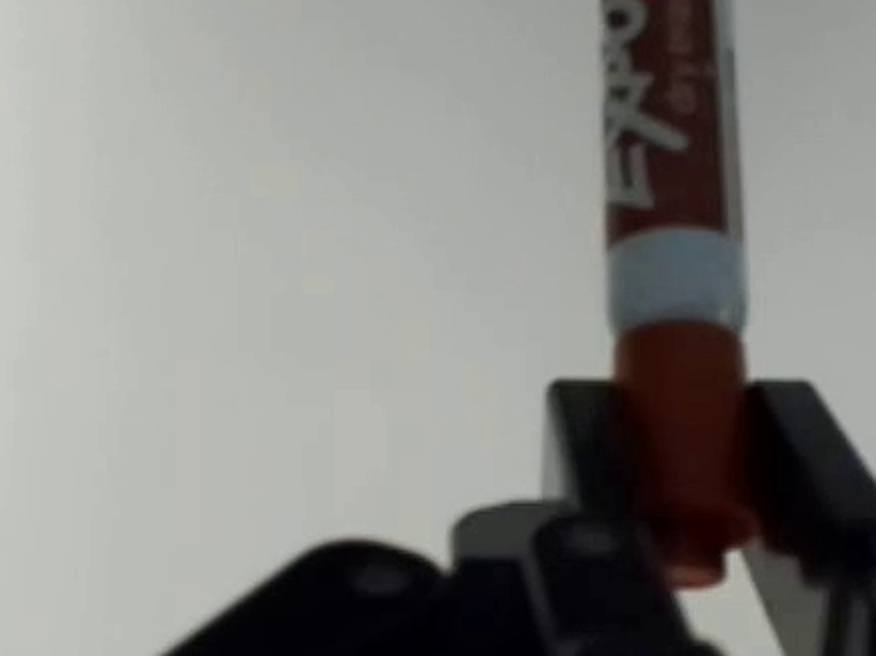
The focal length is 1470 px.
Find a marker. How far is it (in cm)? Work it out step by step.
Pixel: (665, 23)
Edge pixels: (602, 155), (736, 149)
Size in pixels = sqrt((736 - 602)^2 + (155 - 149)^2) = 134 px
Real size: about 1.6 cm
Depth = focal length * real size / size in pixels = 1470 * 1.6 / 134 = 17.6 cm
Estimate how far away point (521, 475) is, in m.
0.406
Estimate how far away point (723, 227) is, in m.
0.173
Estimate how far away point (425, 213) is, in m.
0.364
